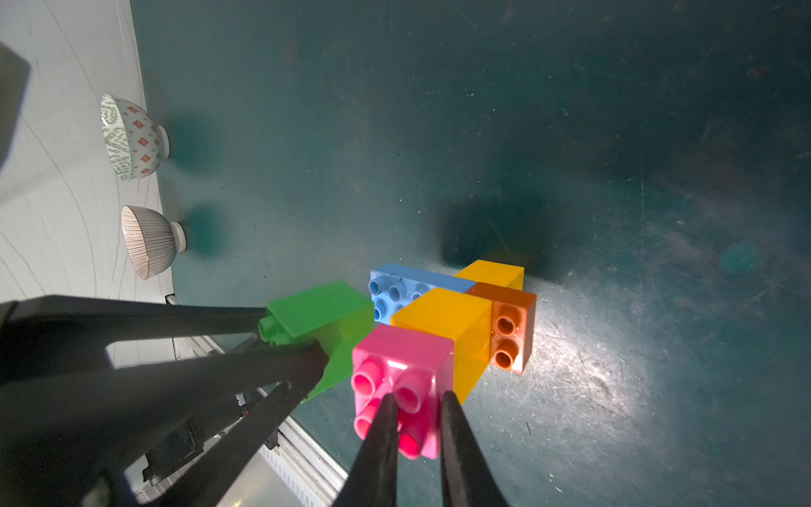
The blue brick located at (x=398, y=284) closer than 34 millimeters to the fingertips? Yes or no?
no

How far ahead along the tool axis is the yellow brick located at (x=449, y=314) from the TCP? No need to be exact.
around 32 millimeters

Which way to the yellow brick located at (x=449, y=314) from the tool tip, left or right?
right

